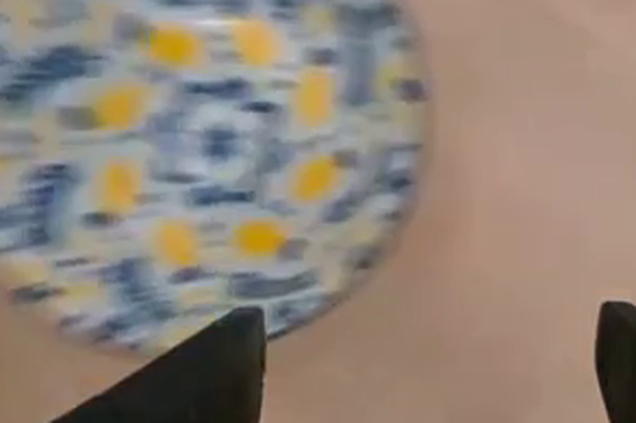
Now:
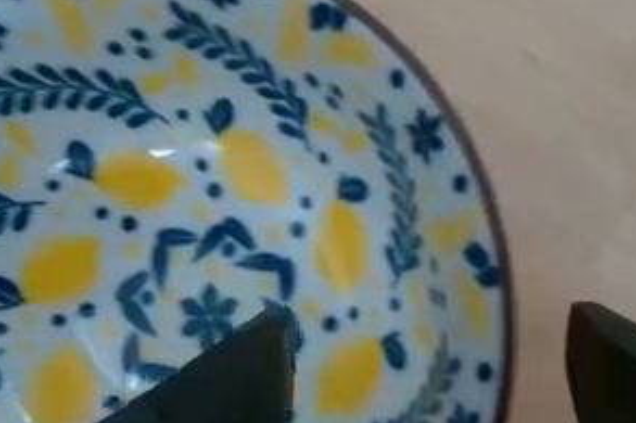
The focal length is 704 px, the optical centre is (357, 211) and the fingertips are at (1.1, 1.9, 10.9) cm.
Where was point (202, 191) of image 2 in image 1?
[222, 57]
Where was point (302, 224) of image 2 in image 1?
[290, 81]
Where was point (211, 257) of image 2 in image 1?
[226, 97]
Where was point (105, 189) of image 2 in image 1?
[156, 51]
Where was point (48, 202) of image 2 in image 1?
[117, 57]
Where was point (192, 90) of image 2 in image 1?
out of view
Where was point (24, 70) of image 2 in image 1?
out of view
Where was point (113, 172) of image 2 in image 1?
[163, 39]
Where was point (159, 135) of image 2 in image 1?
[196, 15]
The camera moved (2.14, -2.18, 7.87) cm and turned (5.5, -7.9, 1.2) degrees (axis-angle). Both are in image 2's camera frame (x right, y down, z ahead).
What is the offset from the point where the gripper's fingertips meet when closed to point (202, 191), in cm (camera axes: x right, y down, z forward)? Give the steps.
Match in image 1: (222, 57)
Lens distortion: small
Corrected for the turn = (222, 57) rotated by (-5.5, 7.9, -1.2) degrees = (320, 130)
Shift in x = 320 - 202 = 118 px
Pixels from centre = 320 - 357 = -37 px
Depth = (focal length × move right - pixels from centre × move ahead) / shift = (704 × 2.14 - (-37) × 7.87) / 118 = (1506.56 - (-291.19)) / 118 = 1797.75 / 118 = 15.2 cm
Right of the camera = (x - centre x) × depth / focal length = (202 - 357) × 15.2 / 704 = -3.3 cm
Down from the camera = (y - centre y) × depth / focal length = (191 - 211) × 15.2 / 704 = -0.4 cm
From the fingertips = (right, down, depth) - fingertips = (-3.3, -0.4, 15.2) - (1.1, 1.9, 10.9) = (-4.4, -2.3, 4.3) cm
Is that point where the fingertips would close? no
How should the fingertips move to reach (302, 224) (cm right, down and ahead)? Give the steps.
Match in image 1: (290, 81)
Lens distortion: small
Corrected for the turn = (290, 81) rotated by (-5.5, 7.9, -1.2) degrees = (386, 151)
Shift in x = 386 - 302 = 84 px
Pixels from centre = 386 - 357 = 29 px
Depth = (focal length × move right - pixels from centre × move ahead) / shift = (704 × 2.14 - 29 × 7.87) / 84 = (1506.56 - 228.23) / 84 = 1278.33 / 84 = 15.2 cm
Right of the camera = (x - centre x) × depth / focal length = (302 - 357) × 15.2 / 704 = -1.2 cm
Down from the camera = (y - centre y) × depth / focal length = (224 - 211) × 15.2 / 704 = 0.3 cm
From the fingertips = (right, down, depth) - fingertips = (-1.2, 0.3, 15.2) - (1.1, 1.9, 10.9) = (-2.3, -1.6, 4.3) cm
Is that point where the fingertips would close? no
